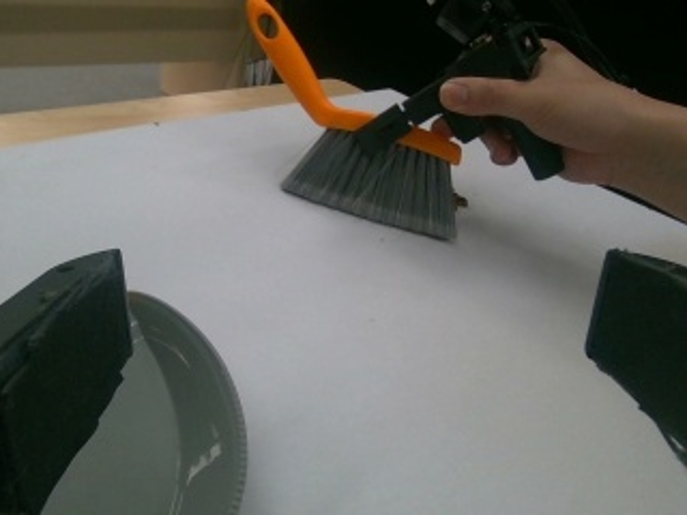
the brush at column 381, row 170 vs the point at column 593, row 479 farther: The brush at column 381, row 170
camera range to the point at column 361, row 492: 0.197m
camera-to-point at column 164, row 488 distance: 0.172m
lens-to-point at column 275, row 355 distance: 0.244m
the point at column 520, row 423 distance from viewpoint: 0.250m
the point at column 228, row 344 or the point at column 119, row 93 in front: The point at column 228, row 344
